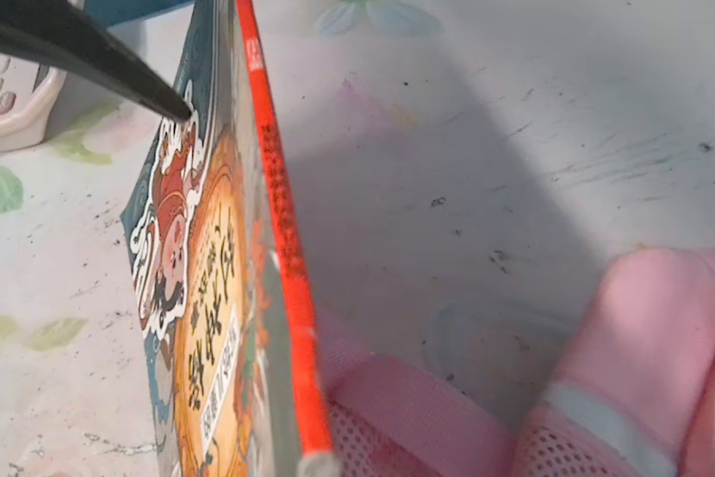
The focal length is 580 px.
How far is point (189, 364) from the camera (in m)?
0.178
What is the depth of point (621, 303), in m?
0.202
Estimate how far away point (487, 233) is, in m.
0.284
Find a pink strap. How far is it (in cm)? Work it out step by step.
Pixel: (415, 408)
Edge pixels: (389, 439), (433, 377)
Apparent size = sqrt((433 - 389)^2 + (439 - 377)^2) = 76 px
Physical size ≈ 2.5 cm
Depth = focal length * physical size / apparent size = 580 * 2.5 / 76 = 19.1 cm
